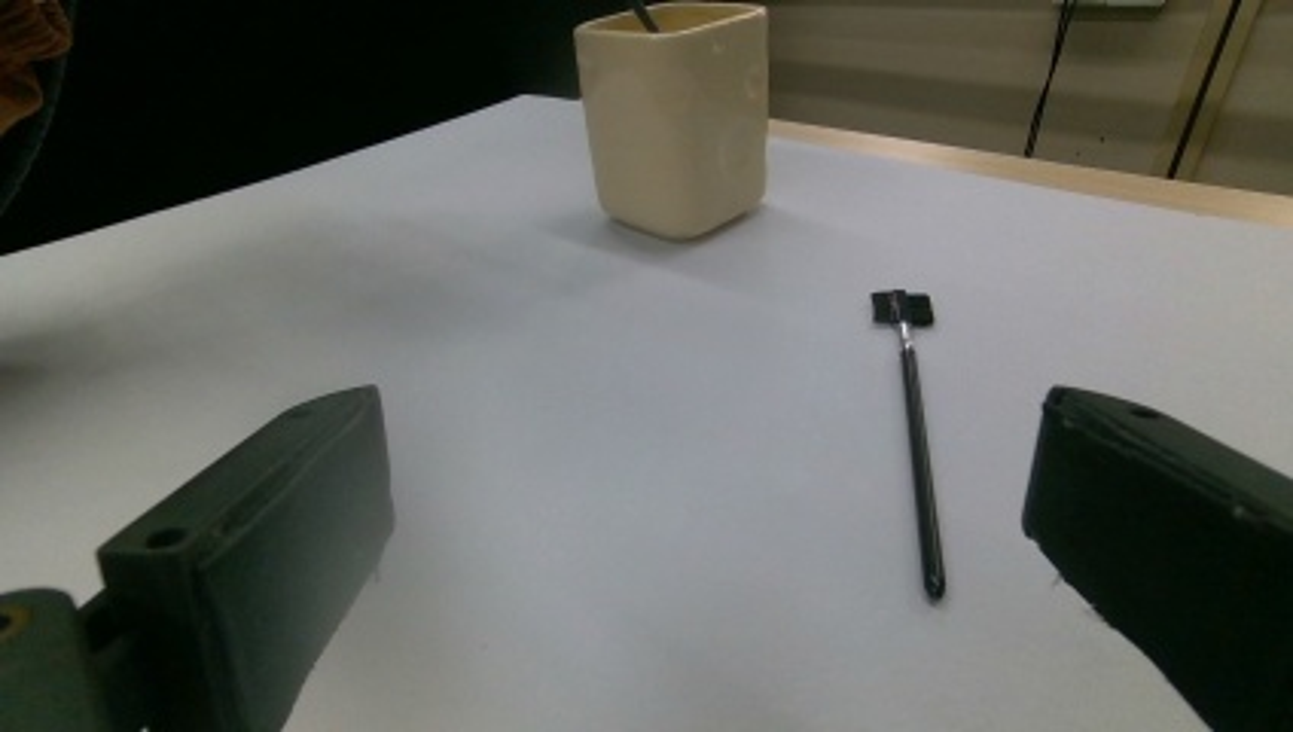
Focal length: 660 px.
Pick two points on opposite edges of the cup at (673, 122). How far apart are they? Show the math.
True size ≈ 9.9 cm
Edges: (587, 122), (766, 122)
Size in the image = 766 - 587 = 179 px
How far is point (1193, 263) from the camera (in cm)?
30.4
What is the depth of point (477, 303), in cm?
34.4
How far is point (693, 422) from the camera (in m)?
0.25
